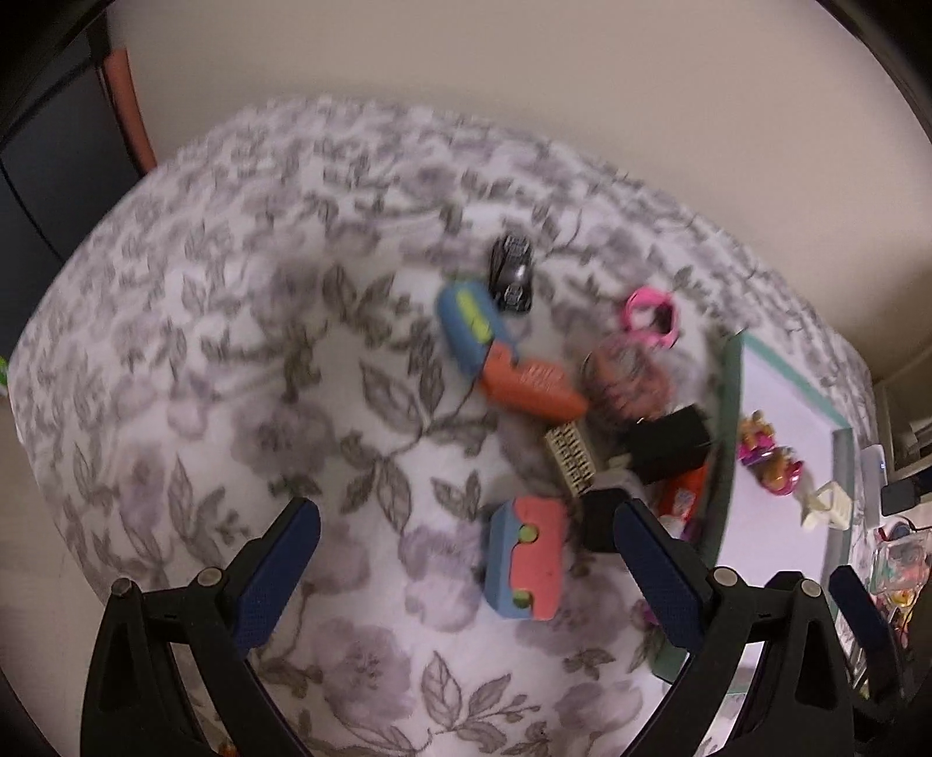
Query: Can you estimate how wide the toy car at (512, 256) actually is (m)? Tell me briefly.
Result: About 0.031 meters.
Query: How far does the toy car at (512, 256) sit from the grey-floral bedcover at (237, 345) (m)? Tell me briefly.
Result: Somewhere around 0.219 meters.
